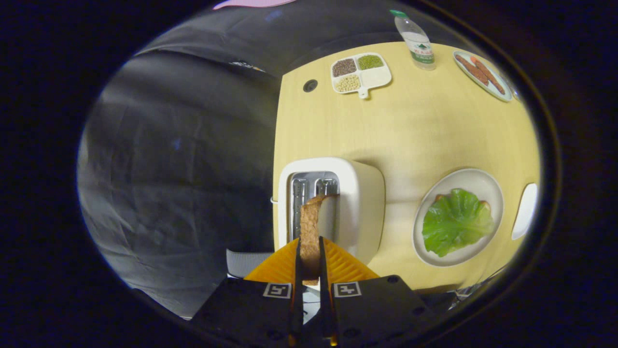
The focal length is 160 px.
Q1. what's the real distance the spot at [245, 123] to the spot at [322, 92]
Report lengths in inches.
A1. 13.0

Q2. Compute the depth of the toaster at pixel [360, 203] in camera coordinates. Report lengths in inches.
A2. 6.2

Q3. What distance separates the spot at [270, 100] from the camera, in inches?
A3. 22.8

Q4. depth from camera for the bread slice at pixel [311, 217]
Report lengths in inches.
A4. 5.1

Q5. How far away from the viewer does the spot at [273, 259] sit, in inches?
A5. 4.1

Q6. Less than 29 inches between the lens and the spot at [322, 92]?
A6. Yes.

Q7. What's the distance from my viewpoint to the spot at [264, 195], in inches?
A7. 26.0

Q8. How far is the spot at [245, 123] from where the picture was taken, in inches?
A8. 21.4

